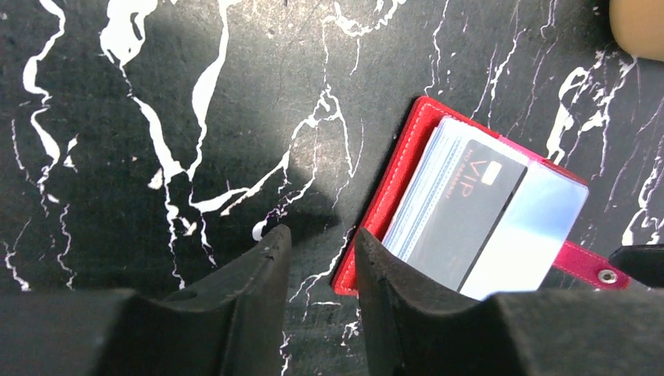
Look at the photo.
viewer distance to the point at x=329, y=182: 14.9 centimetres
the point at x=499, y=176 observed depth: 17.0 centimetres
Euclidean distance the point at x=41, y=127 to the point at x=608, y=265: 28.5 centimetres
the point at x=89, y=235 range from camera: 12.0 centimetres
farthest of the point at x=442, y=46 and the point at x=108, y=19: the point at x=442, y=46
